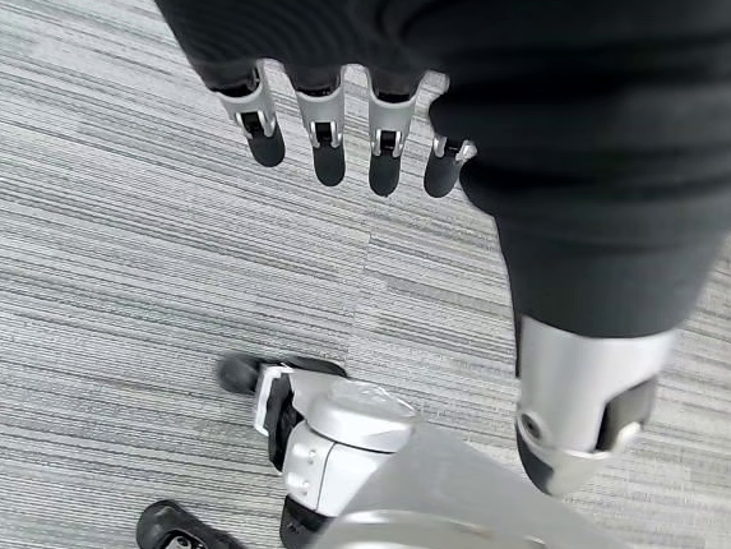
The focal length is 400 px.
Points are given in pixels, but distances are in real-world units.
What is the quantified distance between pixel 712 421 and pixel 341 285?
76.0 centimetres

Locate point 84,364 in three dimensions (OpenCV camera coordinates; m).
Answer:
(-0.368, 0.118, 0.513)

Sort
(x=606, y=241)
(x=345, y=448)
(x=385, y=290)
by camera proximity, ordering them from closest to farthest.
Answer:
(x=606, y=241) < (x=345, y=448) < (x=385, y=290)

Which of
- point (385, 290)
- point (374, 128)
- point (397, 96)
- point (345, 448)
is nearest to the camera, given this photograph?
point (397, 96)

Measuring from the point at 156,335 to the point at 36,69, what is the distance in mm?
423

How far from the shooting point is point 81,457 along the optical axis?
493 millimetres

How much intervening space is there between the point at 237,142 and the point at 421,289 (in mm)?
372

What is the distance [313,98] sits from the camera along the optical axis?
0.15m

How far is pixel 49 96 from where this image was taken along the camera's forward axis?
574mm

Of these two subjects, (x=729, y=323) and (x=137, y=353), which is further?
(x=729, y=323)

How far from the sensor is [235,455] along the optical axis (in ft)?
1.77

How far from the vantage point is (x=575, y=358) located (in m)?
0.07

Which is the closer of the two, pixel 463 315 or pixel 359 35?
pixel 359 35

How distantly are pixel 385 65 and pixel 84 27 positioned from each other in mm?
757

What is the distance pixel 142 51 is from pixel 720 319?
1155 millimetres

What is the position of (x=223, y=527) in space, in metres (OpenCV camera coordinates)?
(-0.190, 0.340, 0.520)

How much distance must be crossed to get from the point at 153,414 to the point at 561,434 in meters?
0.57

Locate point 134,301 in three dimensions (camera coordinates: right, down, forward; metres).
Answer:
(-0.318, 0.038, 0.544)

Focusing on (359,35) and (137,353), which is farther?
(137,353)

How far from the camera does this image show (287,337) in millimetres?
586

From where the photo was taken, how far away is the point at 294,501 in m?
0.29

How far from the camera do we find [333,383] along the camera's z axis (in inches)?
12.12

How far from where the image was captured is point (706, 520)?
0.72m
